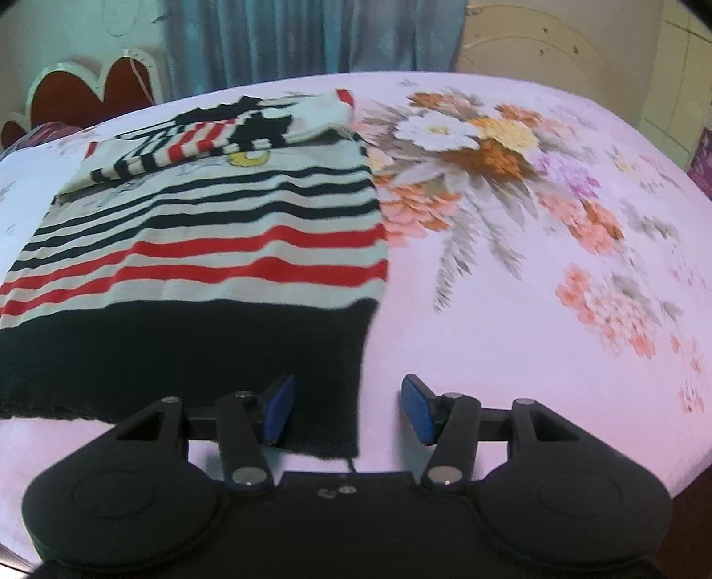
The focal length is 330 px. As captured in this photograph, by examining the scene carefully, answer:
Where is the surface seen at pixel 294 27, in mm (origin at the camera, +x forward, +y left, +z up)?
(1151, 255, 1296)

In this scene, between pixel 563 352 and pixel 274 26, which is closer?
pixel 563 352

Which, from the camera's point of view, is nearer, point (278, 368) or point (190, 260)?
point (278, 368)

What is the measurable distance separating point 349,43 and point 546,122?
1.229m

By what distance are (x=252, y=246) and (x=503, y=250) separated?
0.188m

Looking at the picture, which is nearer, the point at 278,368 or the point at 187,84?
the point at 278,368

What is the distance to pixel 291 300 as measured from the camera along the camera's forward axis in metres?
0.198

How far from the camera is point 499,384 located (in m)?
0.164

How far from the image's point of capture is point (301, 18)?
3.672 feet

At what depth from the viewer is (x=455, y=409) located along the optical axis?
0.086 meters

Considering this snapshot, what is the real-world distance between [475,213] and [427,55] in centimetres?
151.3

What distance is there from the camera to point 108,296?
0.200 m

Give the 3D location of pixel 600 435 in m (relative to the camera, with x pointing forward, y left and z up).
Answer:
(0.136, -0.142, -0.075)

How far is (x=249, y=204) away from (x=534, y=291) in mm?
234

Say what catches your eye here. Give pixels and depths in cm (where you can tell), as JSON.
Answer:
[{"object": "sweater", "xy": [213, 249], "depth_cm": 23.0}, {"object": "red scalloped headboard", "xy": [89, 98]}]

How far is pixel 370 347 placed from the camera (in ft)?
0.595

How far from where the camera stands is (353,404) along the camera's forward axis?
0.521 ft

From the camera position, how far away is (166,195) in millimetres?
285
